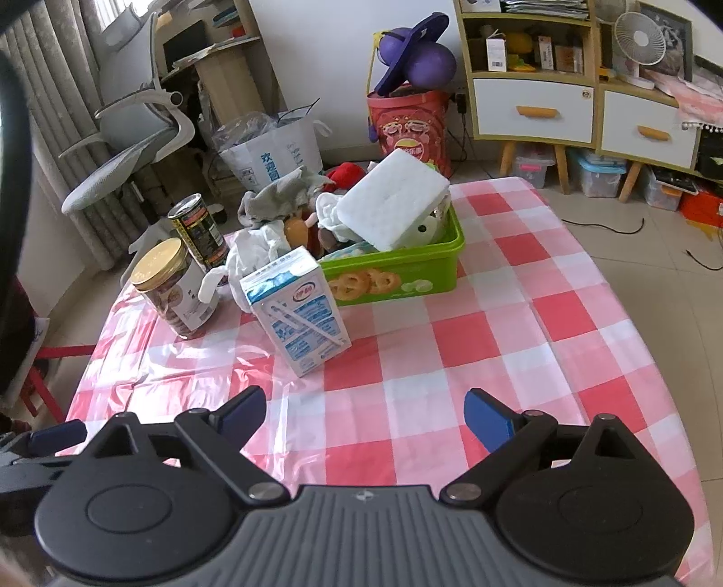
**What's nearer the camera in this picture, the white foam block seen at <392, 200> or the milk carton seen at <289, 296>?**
The milk carton

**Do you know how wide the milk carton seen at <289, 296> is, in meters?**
0.062 m

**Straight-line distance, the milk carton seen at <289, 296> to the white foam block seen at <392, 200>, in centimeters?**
13.6 cm

